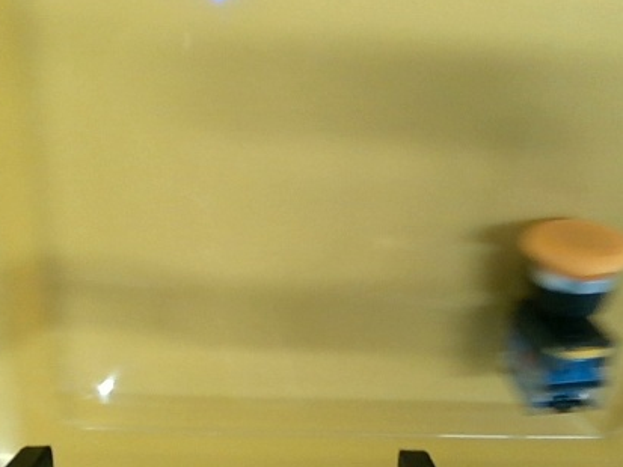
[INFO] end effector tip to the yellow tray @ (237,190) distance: 10.7 cm
